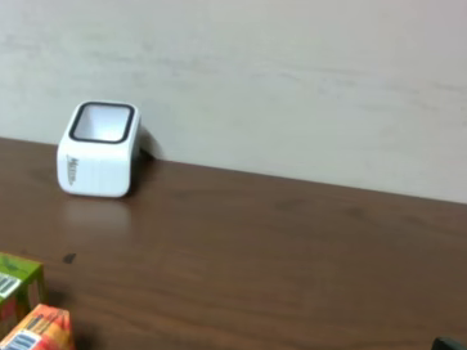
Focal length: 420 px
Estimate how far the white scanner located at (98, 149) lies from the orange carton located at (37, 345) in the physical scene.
Roughly 11.5 in.

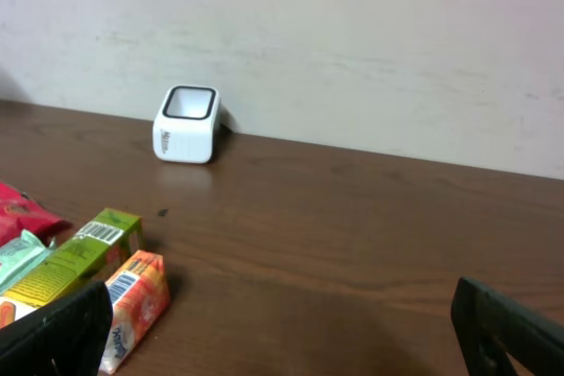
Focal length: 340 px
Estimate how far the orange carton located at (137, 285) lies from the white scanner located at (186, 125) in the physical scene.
Roughly 11.5 in.

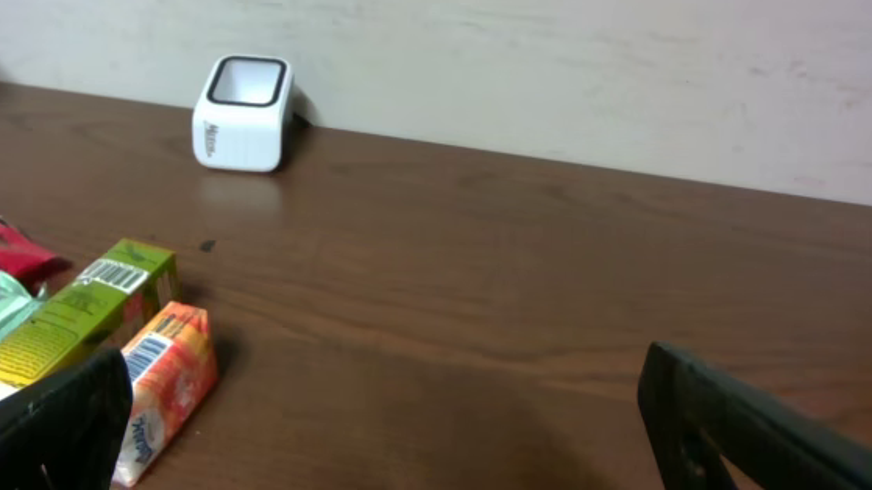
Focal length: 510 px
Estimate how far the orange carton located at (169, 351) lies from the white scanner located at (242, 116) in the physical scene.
Roughly 11.5 in.

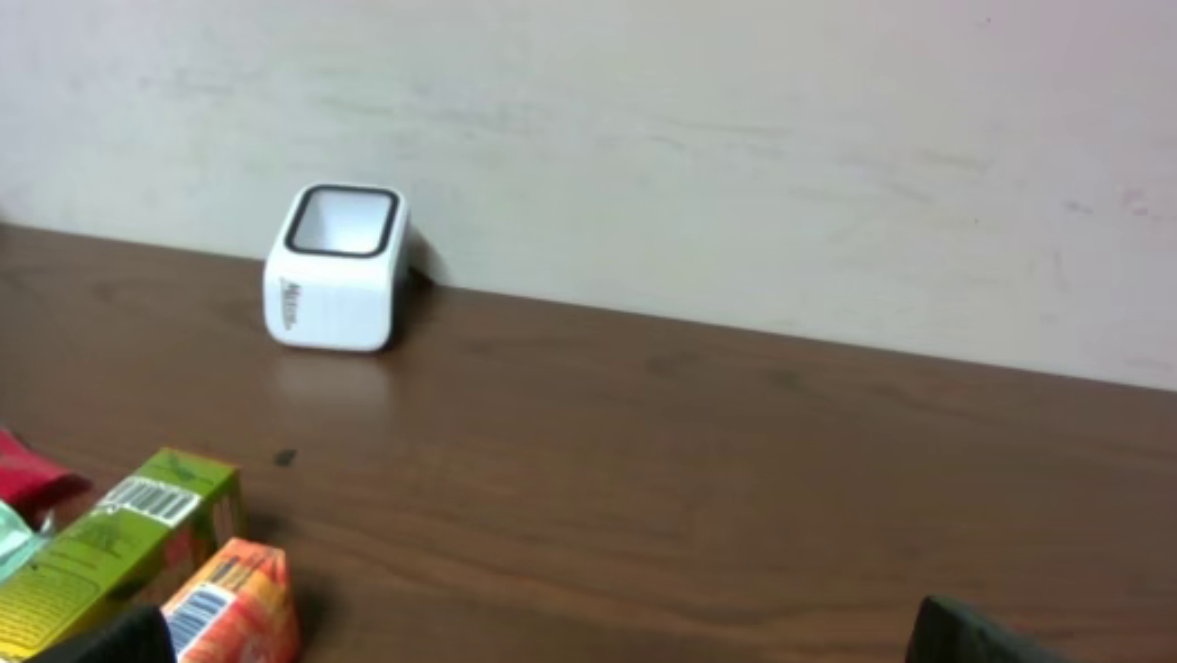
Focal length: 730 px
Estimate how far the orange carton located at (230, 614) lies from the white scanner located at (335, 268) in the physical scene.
Roughly 11.6 in.

